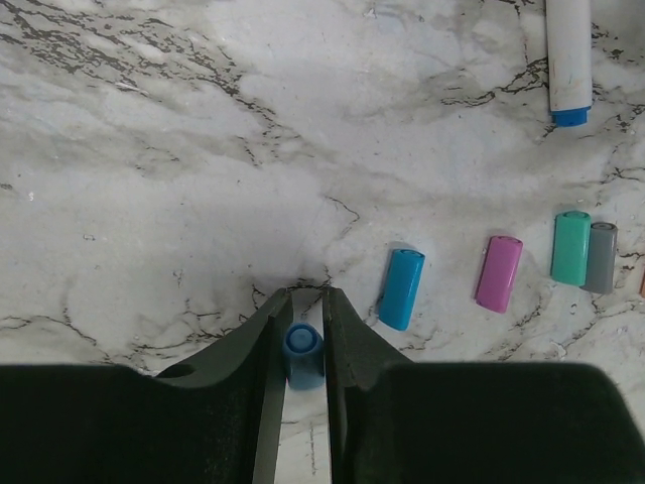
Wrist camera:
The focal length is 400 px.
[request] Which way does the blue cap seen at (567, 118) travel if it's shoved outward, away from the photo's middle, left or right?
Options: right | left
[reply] right
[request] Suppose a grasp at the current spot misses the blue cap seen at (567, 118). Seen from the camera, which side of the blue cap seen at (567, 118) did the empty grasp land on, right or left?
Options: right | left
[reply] left
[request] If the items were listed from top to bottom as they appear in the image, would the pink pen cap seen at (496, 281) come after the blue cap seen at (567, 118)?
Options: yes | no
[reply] yes
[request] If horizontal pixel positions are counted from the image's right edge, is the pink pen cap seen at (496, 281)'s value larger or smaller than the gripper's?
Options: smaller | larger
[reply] smaller
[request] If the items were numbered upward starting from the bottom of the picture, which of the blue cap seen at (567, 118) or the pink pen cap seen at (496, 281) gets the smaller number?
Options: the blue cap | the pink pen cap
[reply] the pink pen cap
